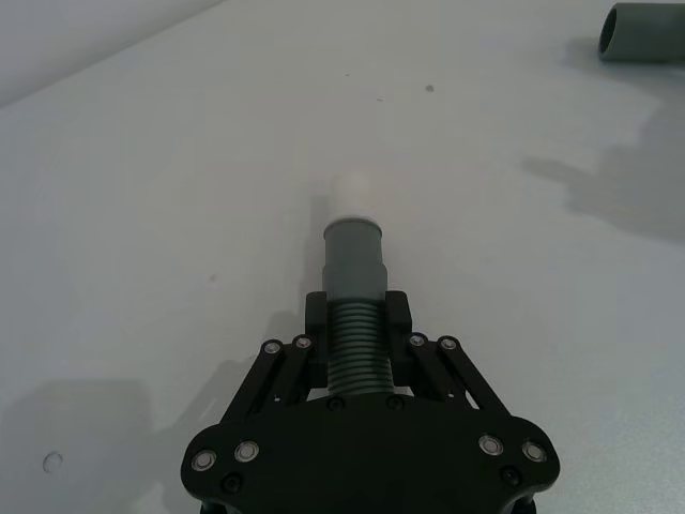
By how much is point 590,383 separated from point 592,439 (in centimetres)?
2.2

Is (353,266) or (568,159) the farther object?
(568,159)

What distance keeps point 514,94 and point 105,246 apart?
24.9cm

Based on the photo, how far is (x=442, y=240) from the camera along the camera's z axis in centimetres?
20.4

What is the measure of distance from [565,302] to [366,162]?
0.393 ft

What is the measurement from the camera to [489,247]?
0.662 ft

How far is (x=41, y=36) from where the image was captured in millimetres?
290

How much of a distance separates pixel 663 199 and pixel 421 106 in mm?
140

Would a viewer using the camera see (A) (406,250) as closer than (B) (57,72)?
Yes

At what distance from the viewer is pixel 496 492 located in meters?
0.094

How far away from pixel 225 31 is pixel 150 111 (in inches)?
3.81

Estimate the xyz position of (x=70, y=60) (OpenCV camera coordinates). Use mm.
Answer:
(-204, -149, 313)

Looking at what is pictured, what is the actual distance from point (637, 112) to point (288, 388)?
10.55 inches

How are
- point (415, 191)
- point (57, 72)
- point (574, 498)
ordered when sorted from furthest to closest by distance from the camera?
1. point (57, 72)
2. point (415, 191)
3. point (574, 498)

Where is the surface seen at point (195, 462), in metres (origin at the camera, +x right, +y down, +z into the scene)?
(-0.036, 0.050, 0.102)

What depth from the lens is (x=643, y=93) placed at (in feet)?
0.872

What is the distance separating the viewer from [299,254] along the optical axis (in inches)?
8.27

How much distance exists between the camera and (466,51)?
27.8 centimetres

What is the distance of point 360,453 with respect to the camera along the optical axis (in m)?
0.104

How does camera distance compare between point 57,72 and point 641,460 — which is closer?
point 641,460

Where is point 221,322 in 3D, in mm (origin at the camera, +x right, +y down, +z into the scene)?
(-55, 29, 193)

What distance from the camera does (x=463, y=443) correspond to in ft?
0.345

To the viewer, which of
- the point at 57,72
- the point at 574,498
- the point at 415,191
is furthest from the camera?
the point at 57,72
